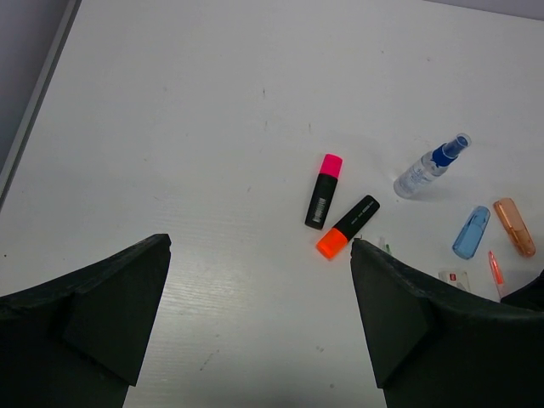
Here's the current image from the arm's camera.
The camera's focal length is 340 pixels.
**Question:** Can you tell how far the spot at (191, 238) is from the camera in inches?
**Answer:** Somewhere near 15.9 in.

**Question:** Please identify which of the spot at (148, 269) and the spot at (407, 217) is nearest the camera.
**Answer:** That would be the spot at (148, 269).

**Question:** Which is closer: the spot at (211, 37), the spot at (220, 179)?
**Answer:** the spot at (220, 179)

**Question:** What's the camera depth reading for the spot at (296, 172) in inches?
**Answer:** Looks like 17.8 in.

